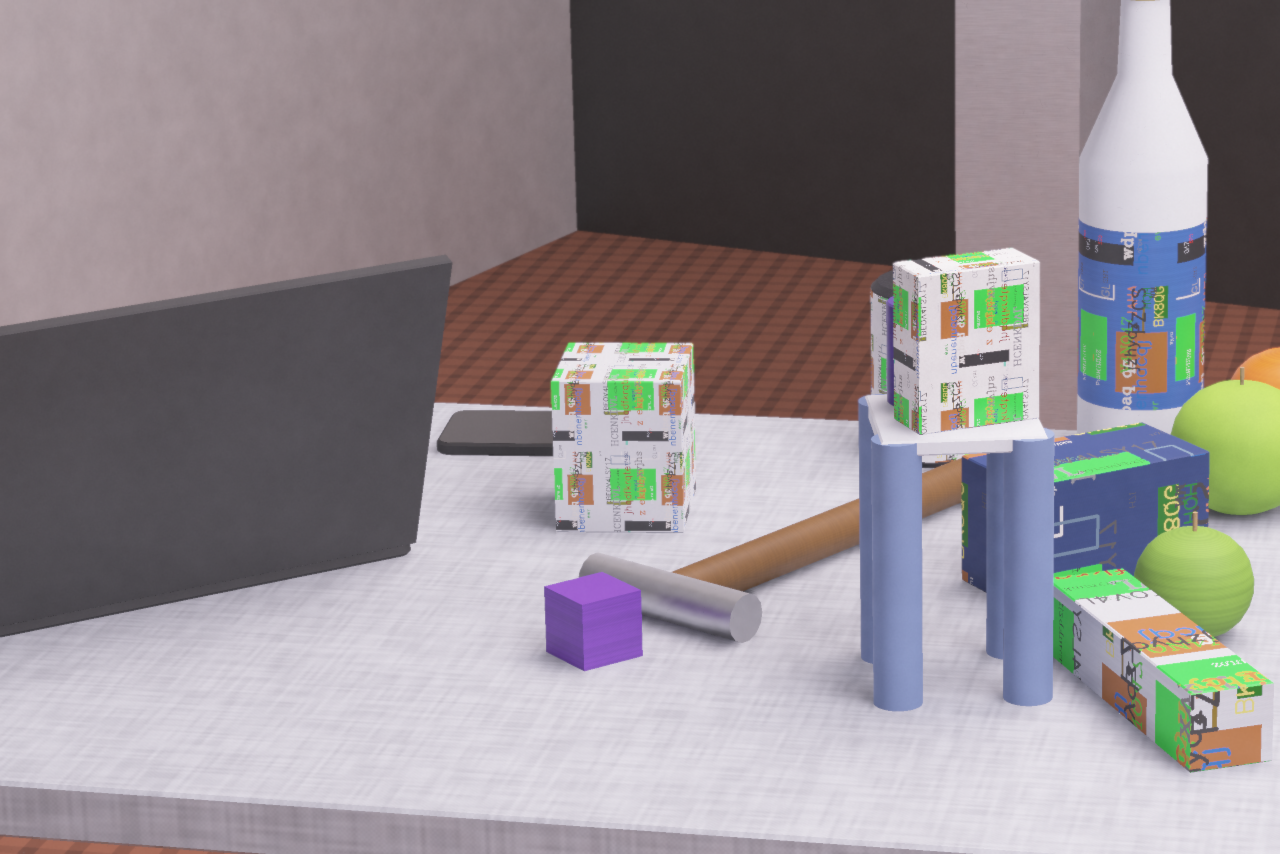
Between the box at [966, 340] and point [1179, 260], the greater distance from the camera belongs to point [1179, 260].
As the crow flies, point [91, 635] to point [818, 690] is 0.41 m.
The laptop at [215, 440] lies at roughly 2.02 m from the camera.
Seen from the camera, point [91, 635] lies at a depth of 2.03 m.
The camera sees the block at [593, 621] at a depth of 1.95 m.
Point [1014, 454] is at a depth of 1.85 m.
